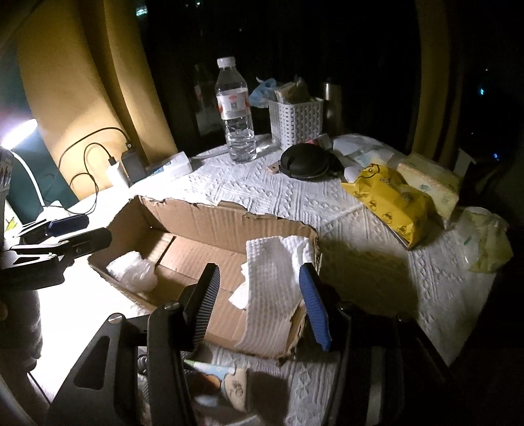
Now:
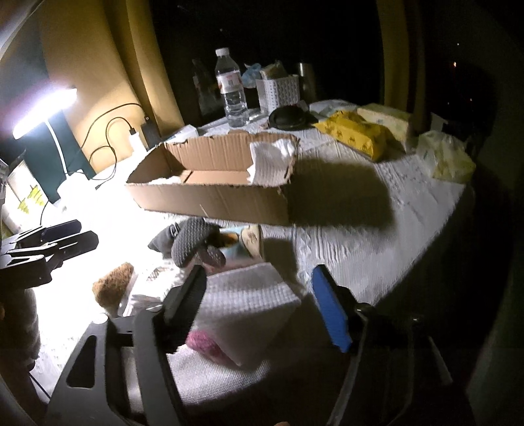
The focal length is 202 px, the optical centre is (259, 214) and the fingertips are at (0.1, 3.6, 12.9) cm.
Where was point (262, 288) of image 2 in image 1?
out of view
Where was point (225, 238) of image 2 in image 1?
[204, 382]
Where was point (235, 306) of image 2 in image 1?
out of view
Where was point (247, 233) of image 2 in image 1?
[232, 381]
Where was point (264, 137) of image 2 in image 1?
[270, 224]
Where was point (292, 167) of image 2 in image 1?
[304, 316]
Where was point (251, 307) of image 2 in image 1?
out of view
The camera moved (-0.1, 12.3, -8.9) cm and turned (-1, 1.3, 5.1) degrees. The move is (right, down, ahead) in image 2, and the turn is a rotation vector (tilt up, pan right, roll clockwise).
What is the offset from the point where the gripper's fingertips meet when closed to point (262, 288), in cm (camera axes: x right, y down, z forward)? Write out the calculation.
Match in image 1: out of view, so can't triangulate
Depth ≈ 17.3 cm
Right of the camera ≈ 0.2 cm
Down from the camera ≈ 6.6 cm
From the fingertips = (right, down, depth) - fingertips = (0.2, 6.6, 17.3) - (0.1, 3.6, 12.9) = (0.1, 3.0, 4.4) cm
Is that point where the fingertips would close? no
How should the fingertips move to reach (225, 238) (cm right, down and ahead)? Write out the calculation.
Match in image 1: (204, 382)
Lens distortion: too large to triangulate
Depth ≈ 21.7 cm
Right of the camera = (x - centre x) × depth / focal length = (225 - 259) × 21.7 / 202 = -3.7 cm
Down from the camera = (y - centre y) × depth / focal length = (238 - 214) × 21.7 / 202 = 2.6 cm
From the fingertips = (right, down, depth) - fingertips = (-3.7, 2.6, 21.7) - (0.1, 3.6, 12.9) = (-3.8, -1.0, 8.8) cm
Is that point where the fingertips would close? no
